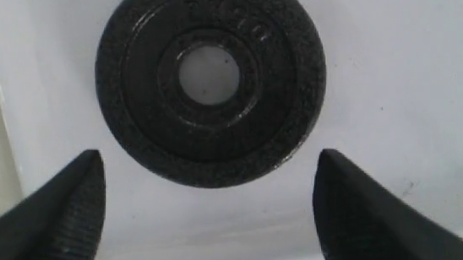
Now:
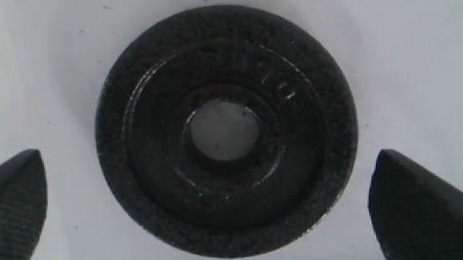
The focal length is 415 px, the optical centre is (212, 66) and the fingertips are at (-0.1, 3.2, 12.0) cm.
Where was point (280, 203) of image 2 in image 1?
[260, 133]
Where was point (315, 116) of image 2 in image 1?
[286, 53]
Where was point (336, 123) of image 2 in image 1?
[304, 57]
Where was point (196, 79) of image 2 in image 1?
[181, 26]
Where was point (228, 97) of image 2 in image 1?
[209, 39]
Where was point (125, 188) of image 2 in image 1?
[123, 127]
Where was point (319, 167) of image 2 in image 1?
[292, 98]
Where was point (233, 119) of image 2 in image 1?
[216, 66]
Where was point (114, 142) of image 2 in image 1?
[112, 85]
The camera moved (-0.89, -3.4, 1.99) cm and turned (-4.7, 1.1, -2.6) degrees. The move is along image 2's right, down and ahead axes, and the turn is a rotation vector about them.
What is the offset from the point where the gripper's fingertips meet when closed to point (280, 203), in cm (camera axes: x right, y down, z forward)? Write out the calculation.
Same point in image 1: (260, 133)
Lens distortion: small
Corrected for the turn = (260, 133) rotated by (4.7, -1.1, 2.6) degrees = (249, 100)
Disparity in y = 100 - 203 = -103 px
Pixels from centre = 100 - 66 = 34 px
Depth = (focal length × move down - pixels from centre × move ahead) / disparity = (415 × (-3.4) - 34 × 1.99) / (-103) = (-1411 - 67.66) / (-103) = -1478.66 / (-103) = 14.4 cm
Right of the camera = (x - centre x) × depth / focal length = (280 - 212) × 14.4 / 415 = 2.4 cm
Down from the camera = (y - centre y) × depth / focal length = (203 - 66) × 14.4 / 415 = 4.8 cm
Offset = (right, down, depth) - fingertips = (2.4, 4.8, 14.4) - (-0.1, 3.2, 12.0) = (2.5, 1.6, 2.4) cm
Is that point where the fingertips would close? no
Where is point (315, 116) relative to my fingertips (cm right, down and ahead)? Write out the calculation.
Same point in image 1: (286, 53)
Lens distortion: small
Corrected for the turn = (286, 53) rotated by (4.7, -1.1, 2.6) degrees = (279, 22)
Disparity in y = 22 - 116 = -94 px
Pixels from centre = 22 - 66 = -44 px
Depth = (focal length × move down - pixels from centre × move ahead) / disparity = (415 × (-3.4) - (-44) × 1.99) / (-94) = (-1411 - (-87.56)) / (-94) = -1323.44 / (-94) = 14.1 cm
Right of the camera = (x - centre x) × depth / focal length = (315 - 212) × 14.1 / 415 = 3.5 cm
Down from the camera = (y - centre y) × depth / focal length = (116 - 66) × 14.1 / 415 = 1.7 cm
Offset = (right, down, depth) - fingertips = (3.5, 1.7, 14.1) - (-0.1, 3.2, 12.0) = (3.6, -1.5, 2.1) cm
Is that point where the fingertips would close? no
